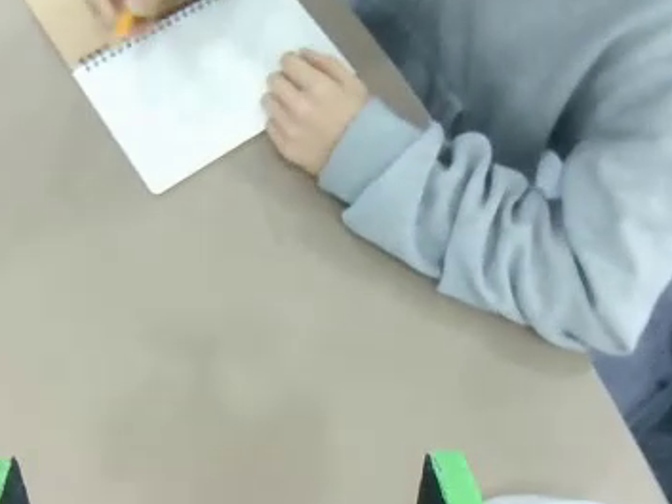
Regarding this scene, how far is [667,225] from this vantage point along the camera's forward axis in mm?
493

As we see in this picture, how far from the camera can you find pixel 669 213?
0.489 m

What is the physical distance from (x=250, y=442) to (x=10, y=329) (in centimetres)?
21.2

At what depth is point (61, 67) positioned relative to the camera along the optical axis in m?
0.568

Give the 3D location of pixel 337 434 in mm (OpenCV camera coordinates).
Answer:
(2, 143, 529)

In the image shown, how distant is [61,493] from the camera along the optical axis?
1.583 feet

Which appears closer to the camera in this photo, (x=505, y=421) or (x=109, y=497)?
(x=109, y=497)

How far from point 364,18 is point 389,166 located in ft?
0.926

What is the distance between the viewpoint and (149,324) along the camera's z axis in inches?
20.73

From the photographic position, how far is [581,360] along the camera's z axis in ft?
1.901

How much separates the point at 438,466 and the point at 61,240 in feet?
1.541

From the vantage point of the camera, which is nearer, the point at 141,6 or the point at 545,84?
the point at 141,6

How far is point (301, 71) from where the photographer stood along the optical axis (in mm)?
548

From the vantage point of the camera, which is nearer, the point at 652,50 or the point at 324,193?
the point at 652,50

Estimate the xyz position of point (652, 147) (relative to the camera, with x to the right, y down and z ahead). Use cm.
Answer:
(23.7, -8.1, 48.1)

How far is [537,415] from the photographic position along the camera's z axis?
560 mm

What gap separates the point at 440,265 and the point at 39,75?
0.384 m

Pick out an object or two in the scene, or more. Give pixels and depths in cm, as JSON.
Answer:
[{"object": "open spiral notebook", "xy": [198, 75], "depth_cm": 58.3}]
